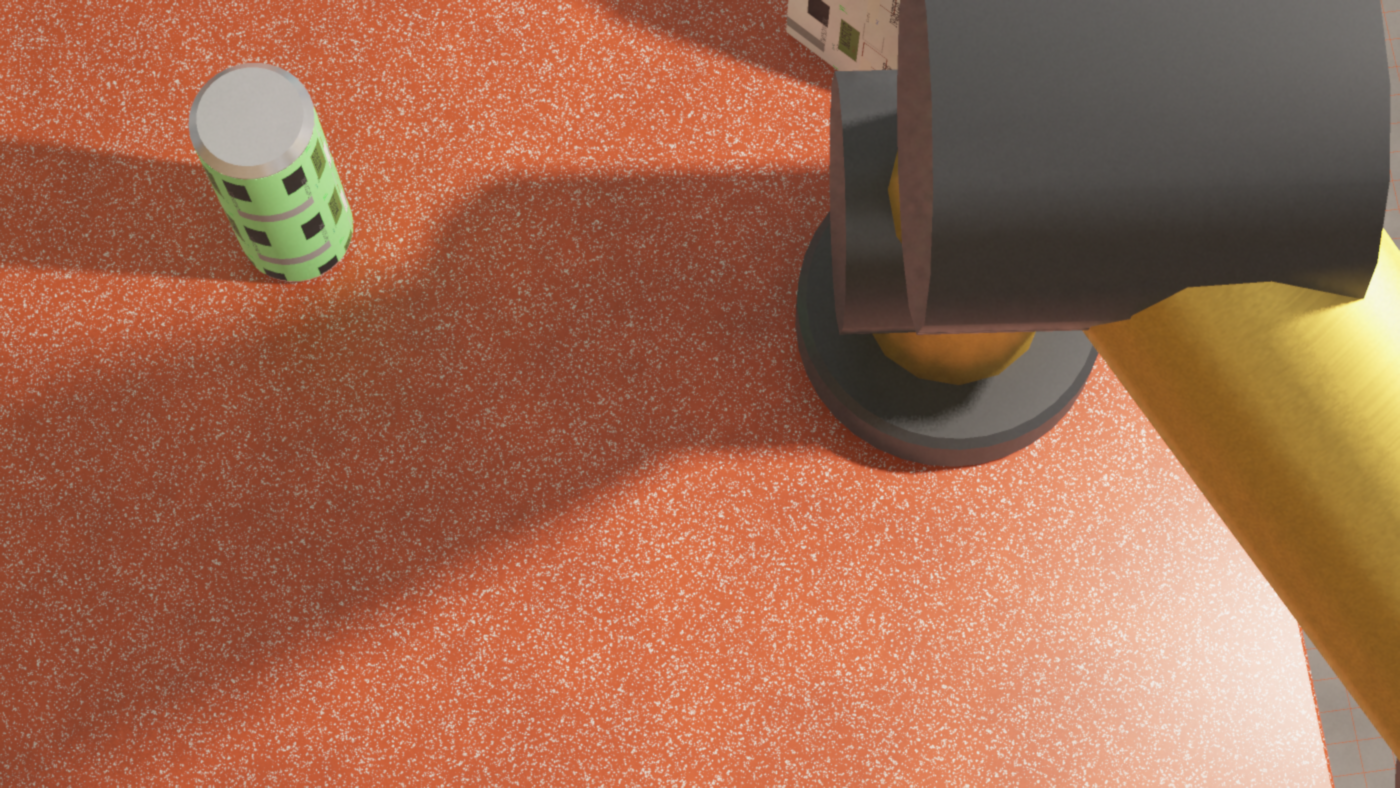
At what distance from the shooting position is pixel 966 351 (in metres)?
1.117

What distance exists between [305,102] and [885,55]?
0.885ft

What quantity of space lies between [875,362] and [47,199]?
1.306 ft

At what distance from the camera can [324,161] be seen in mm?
1129

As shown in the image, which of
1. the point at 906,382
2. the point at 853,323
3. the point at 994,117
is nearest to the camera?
the point at 994,117

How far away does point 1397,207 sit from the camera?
80.95 inches

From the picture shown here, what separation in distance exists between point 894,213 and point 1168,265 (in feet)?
1.097

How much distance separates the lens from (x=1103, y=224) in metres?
0.663

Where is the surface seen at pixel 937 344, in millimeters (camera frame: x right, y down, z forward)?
(102, -21, 1115)

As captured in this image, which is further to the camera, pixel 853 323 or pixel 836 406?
pixel 836 406

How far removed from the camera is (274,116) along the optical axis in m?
1.094

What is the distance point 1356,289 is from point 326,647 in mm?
604

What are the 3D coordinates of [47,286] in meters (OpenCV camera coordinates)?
(-0.304, -0.050, 1.214)

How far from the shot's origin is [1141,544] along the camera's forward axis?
3.856ft

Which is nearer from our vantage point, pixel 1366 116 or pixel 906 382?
pixel 1366 116

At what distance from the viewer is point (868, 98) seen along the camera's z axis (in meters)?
1.025

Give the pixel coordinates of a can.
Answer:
(272, 170)

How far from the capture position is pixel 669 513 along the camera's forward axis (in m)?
1.180
